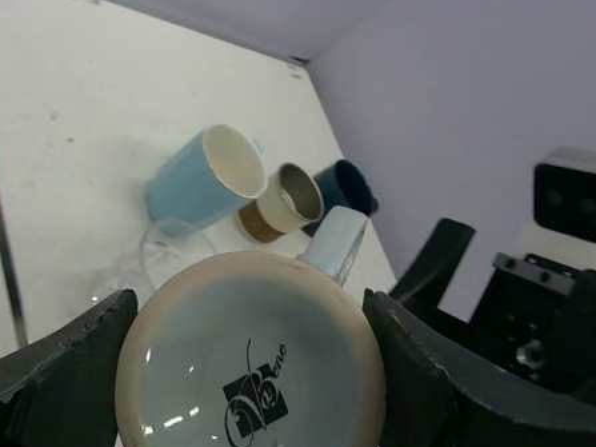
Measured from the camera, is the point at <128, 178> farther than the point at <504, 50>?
no

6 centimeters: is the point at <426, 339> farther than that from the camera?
yes

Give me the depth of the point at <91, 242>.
around 46.2 centimeters

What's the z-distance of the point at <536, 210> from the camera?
around 28.9 centimeters

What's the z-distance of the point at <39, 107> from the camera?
around 48.5 centimeters

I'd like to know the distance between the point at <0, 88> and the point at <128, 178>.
around 14.1 centimeters

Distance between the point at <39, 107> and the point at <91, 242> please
around 14.3 centimeters

